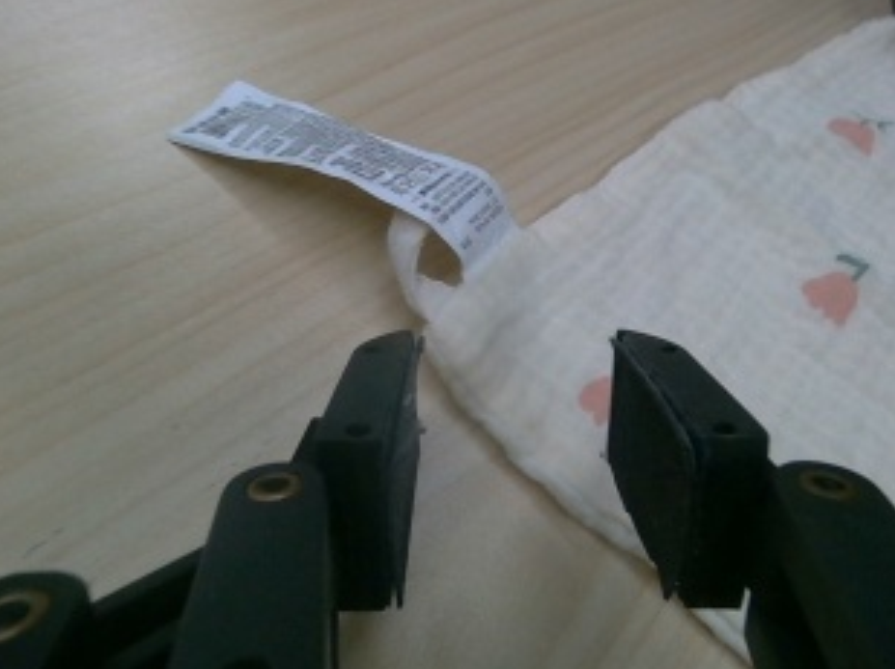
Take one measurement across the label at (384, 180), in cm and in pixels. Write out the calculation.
True span ≈ 8.8 cm
Edges: (211, 105), (506, 233)
Apparent span = √((506 − 211)² + (233 − 105)²) = 322 px
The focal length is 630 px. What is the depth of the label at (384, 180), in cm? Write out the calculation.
Depth = focal length × true span ÷ apparent span = 630 × 8.8 ÷ 322 = 17.2 cm
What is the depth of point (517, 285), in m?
0.157
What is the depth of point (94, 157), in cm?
15.4
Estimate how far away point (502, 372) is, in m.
0.145
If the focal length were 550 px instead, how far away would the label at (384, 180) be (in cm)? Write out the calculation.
Depth = focal length × true span ÷ apparent span = 550 × 8.8 ÷ 322 = 15.0 cm
